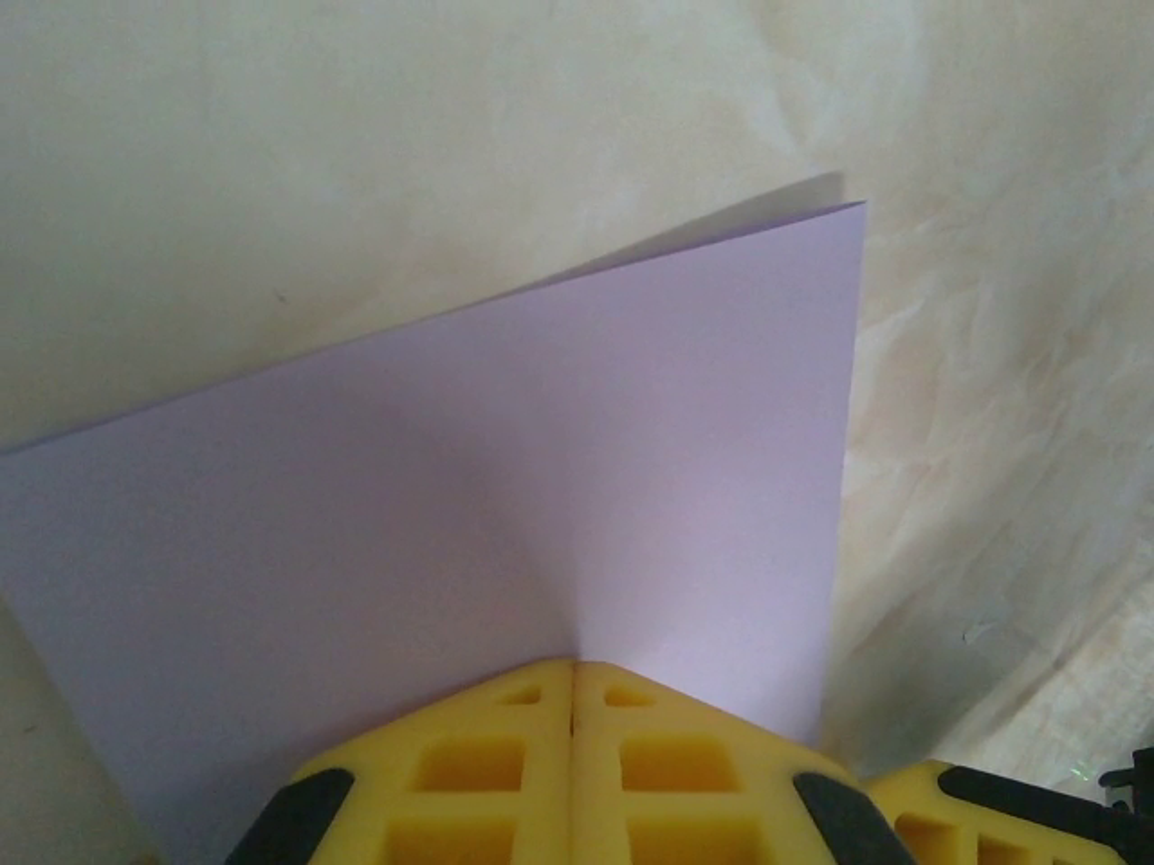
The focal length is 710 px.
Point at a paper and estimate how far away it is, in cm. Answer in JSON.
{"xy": [586, 467], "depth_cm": 8.3}
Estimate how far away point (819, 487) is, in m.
0.11
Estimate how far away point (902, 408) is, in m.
0.12
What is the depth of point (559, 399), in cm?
7.7
